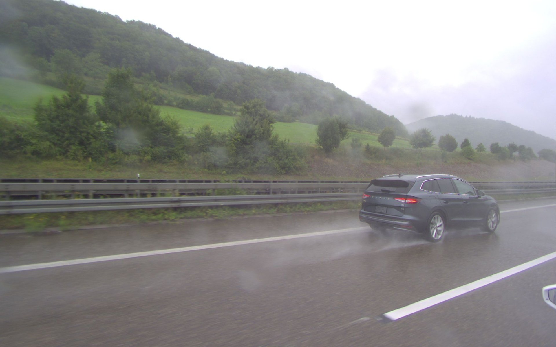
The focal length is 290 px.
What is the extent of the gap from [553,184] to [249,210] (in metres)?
34.6

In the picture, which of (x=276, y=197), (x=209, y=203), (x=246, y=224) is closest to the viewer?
(x=209, y=203)

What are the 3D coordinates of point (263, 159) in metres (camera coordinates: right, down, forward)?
(-2.14, -1.97, 36.30)

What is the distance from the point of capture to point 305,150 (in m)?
47.0

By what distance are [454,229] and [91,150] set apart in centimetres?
3133

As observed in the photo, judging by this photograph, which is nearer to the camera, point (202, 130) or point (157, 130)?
point (157, 130)

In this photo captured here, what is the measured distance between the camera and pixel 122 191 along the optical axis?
847 centimetres

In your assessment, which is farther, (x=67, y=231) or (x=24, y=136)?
(x=24, y=136)

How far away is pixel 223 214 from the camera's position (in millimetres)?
9691

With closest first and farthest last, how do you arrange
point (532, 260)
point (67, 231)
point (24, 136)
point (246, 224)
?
point (532, 260) → point (67, 231) → point (246, 224) → point (24, 136)

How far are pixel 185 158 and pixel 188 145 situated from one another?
9.03 ft

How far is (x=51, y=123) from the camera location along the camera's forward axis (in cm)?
2739

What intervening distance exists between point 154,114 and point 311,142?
28.7 meters

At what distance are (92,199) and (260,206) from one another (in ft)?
17.4

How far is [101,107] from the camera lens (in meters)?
30.4

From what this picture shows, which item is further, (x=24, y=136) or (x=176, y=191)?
(x=24, y=136)

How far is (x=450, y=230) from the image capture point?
7.37 m

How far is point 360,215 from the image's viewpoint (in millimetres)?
5657

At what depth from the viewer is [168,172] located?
3005cm

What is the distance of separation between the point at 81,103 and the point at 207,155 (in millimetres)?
13472

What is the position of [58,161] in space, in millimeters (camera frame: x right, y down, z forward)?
(-20643, -1304, 26582)

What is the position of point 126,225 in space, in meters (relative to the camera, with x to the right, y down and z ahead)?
(-4.45, 1.41, 8.27)

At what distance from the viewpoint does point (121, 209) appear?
27.7 ft
